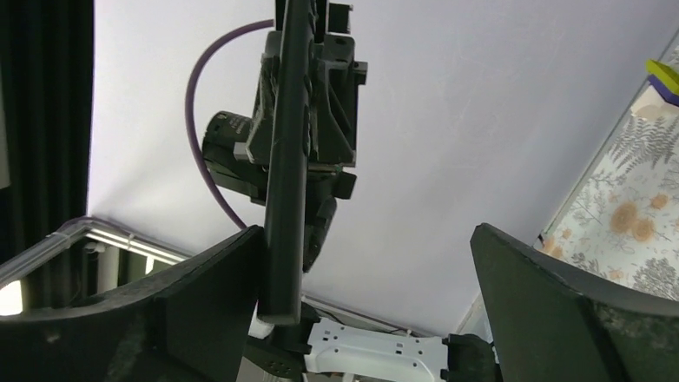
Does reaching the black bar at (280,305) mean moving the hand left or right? left
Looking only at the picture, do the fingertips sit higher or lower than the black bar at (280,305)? higher
